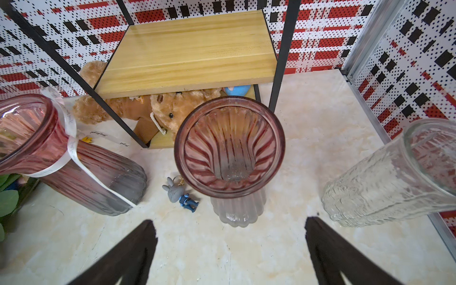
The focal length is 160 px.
Distance from the claw tips to the smoky pink vase @ column 230, row 144 is estimated at 11.0 centimeters.
